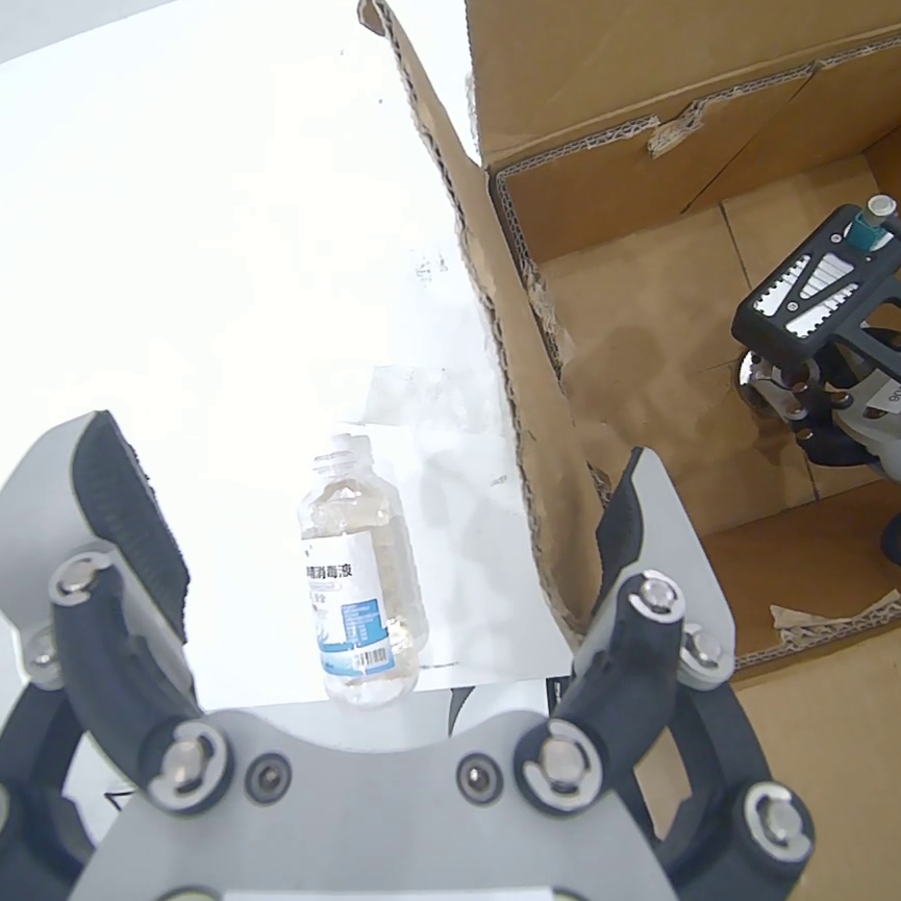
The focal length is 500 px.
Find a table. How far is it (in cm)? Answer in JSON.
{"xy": [149, 239], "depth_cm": 40.3}
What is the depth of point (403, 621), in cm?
33.8
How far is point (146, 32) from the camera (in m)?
0.406
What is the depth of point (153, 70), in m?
0.404
